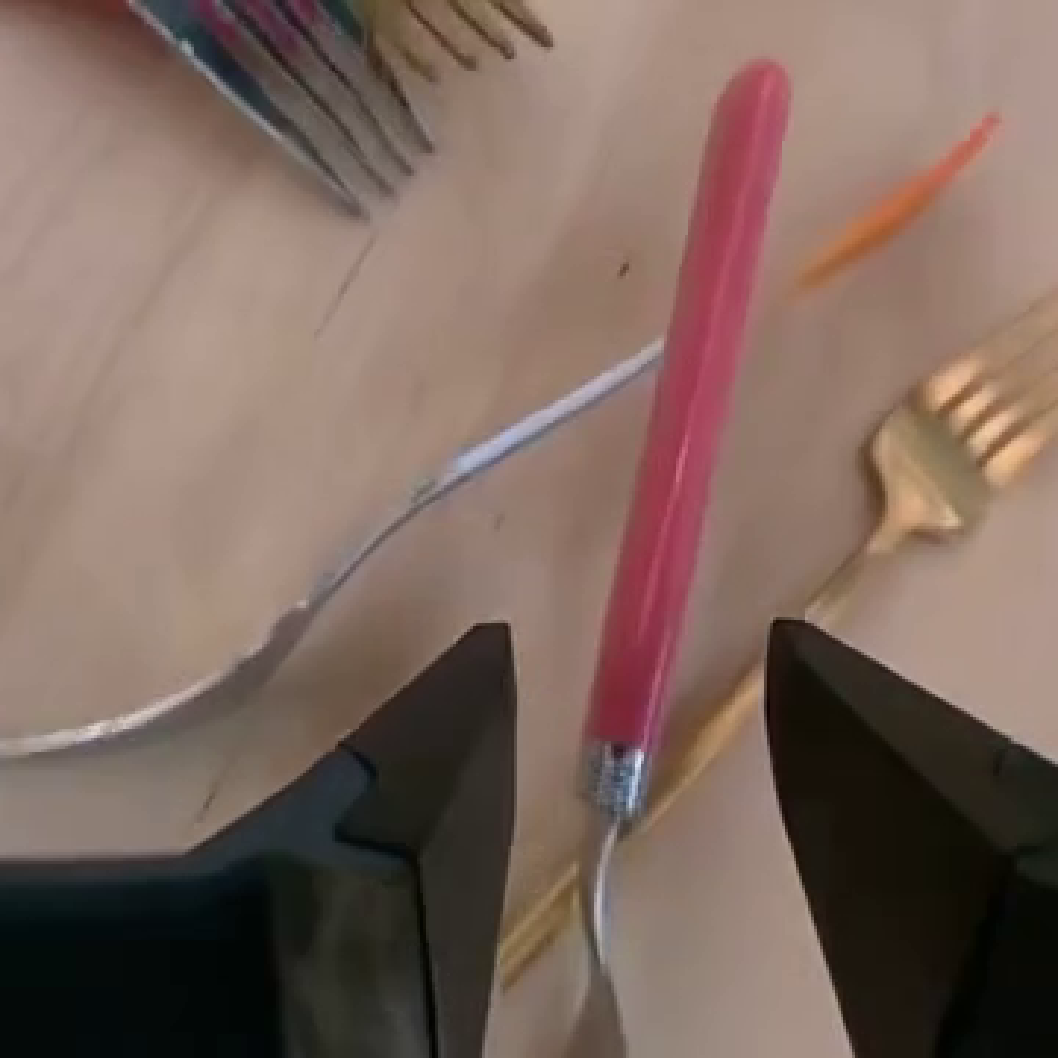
How wide should I open the fingers to get around the pink handle (cm)? Leave out the unit. 1.1
Find the distance between the pink handle and the camera. (in cm) Leave out the unit. 14.3
what depth is the gold fork at (980, 415) at
(in cm) Leave out the unit. 16.6
